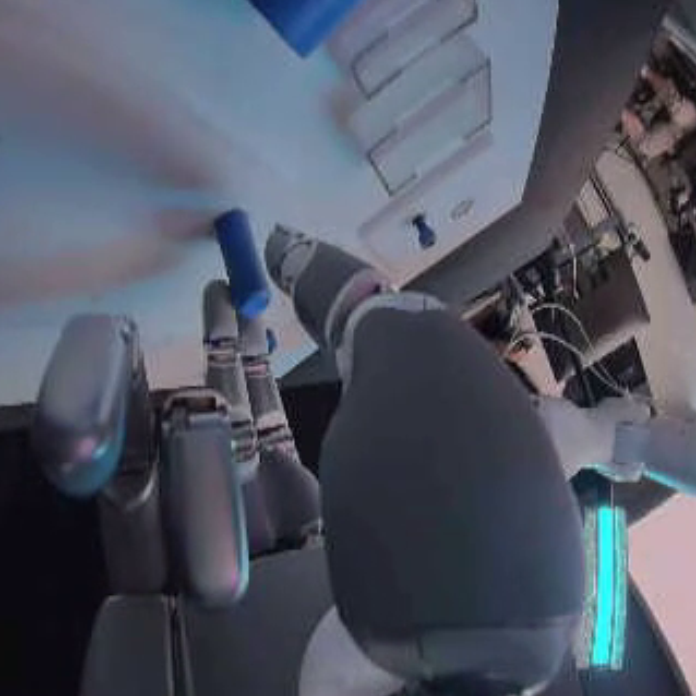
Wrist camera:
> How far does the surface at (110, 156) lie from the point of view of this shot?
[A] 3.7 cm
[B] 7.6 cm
B
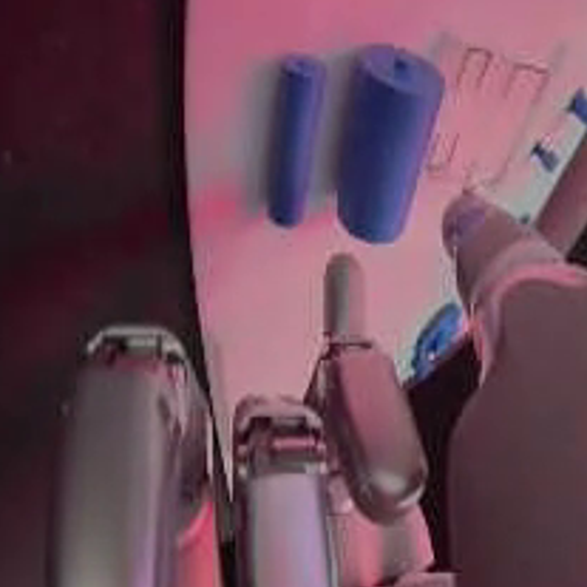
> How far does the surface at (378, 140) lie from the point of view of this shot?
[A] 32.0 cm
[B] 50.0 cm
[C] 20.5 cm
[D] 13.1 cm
D
